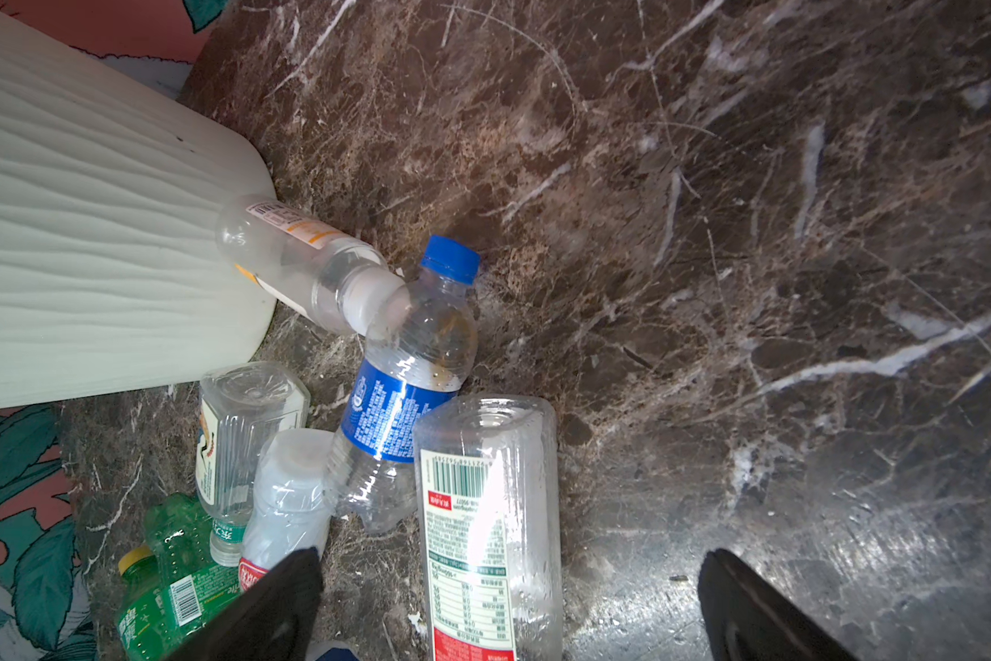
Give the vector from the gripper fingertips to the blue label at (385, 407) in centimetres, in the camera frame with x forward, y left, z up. (10.3, 6.2, 2.4)
